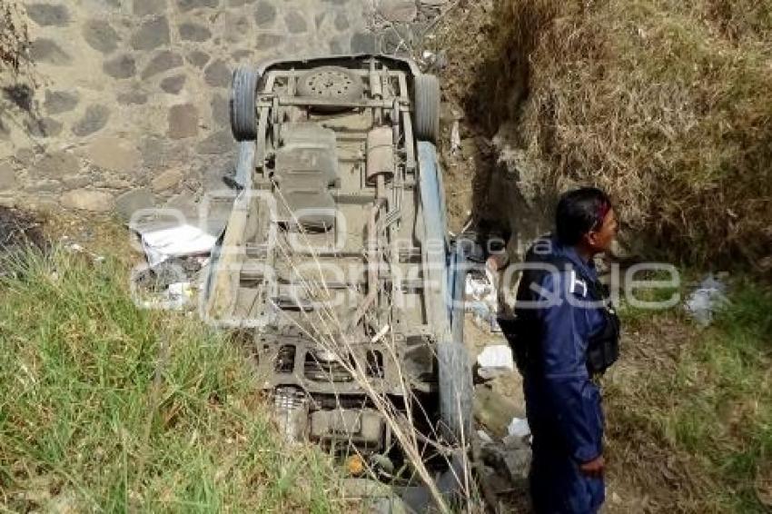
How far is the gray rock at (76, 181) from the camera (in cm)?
677.7
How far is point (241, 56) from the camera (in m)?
7.137
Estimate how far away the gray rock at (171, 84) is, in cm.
695.3
